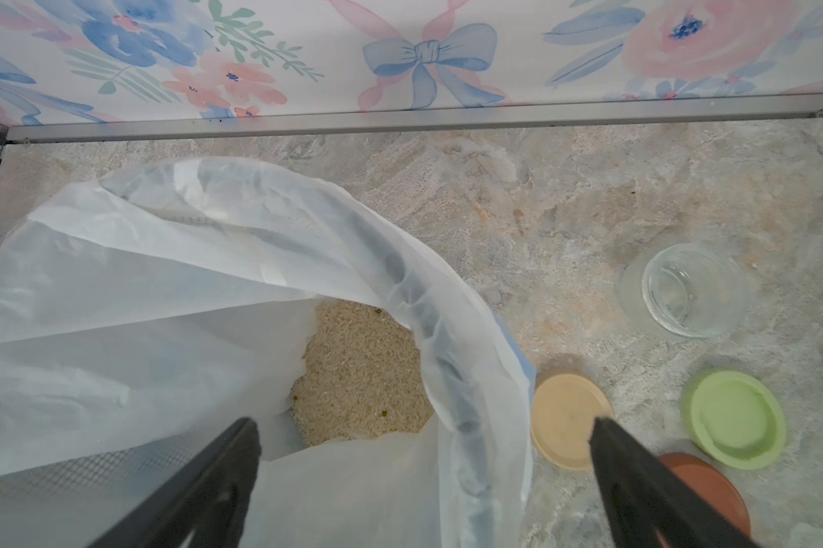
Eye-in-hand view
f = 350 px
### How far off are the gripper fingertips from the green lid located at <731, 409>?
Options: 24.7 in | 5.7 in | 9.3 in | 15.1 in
15.1 in

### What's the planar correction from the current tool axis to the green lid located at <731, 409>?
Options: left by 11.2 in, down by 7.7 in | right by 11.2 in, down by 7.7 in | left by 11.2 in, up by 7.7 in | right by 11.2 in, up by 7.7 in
right by 11.2 in, down by 7.7 in

